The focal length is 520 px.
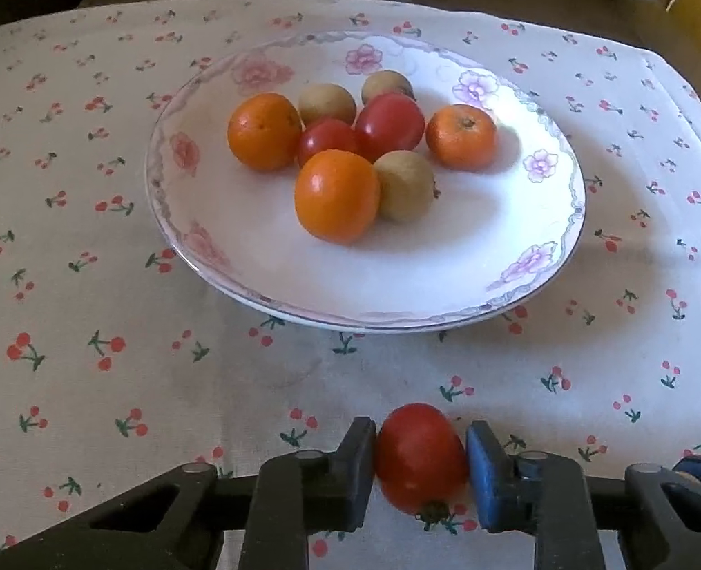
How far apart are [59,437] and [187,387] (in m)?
0.053

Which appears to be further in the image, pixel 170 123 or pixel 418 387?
pixel 170 123

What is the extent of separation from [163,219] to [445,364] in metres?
0.116

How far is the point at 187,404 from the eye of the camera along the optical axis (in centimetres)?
17.2

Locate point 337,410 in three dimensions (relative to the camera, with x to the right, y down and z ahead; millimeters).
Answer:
(-5, 43, 177)

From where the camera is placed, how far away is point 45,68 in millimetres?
279

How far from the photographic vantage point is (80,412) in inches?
6.47

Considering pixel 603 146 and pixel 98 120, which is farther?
pixel 603 146

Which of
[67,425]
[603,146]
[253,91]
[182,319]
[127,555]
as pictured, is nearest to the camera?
[127,555]

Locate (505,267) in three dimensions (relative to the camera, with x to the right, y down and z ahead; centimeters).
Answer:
(6.2, -0.8, 20.0)

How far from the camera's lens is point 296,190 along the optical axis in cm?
19.3

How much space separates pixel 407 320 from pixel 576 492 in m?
0.088

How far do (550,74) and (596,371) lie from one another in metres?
0.223

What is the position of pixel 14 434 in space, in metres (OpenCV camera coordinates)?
(-0.126, 0.051, 0.155)

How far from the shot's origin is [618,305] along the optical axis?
8.37 inches

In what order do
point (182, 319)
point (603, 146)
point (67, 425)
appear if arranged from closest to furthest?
1. point (67, 425)
2. point (182, 319)
3. point (603, 146)

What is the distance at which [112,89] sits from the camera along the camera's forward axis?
10.54 inches

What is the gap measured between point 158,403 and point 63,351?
0.151ft

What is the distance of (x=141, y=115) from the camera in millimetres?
255

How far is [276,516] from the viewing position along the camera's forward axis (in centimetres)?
7.9

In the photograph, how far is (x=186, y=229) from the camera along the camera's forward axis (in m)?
0.181

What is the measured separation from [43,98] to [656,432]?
36.8 centimetres

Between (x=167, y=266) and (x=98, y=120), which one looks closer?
(x=167, y=266)
